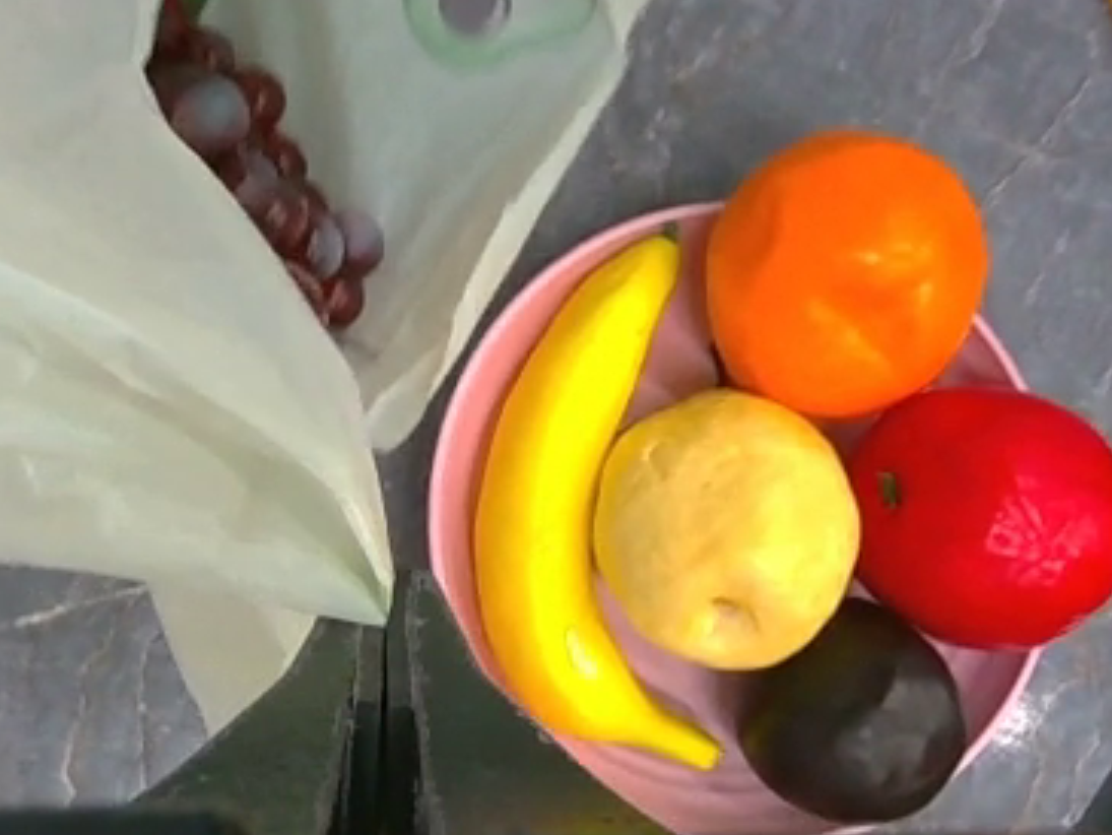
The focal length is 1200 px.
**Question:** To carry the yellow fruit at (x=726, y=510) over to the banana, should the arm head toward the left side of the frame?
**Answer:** yes

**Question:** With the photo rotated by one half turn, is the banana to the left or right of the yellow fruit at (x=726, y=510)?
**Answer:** right

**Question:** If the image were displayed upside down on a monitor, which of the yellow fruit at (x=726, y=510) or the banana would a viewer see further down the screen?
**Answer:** the yellow fruit

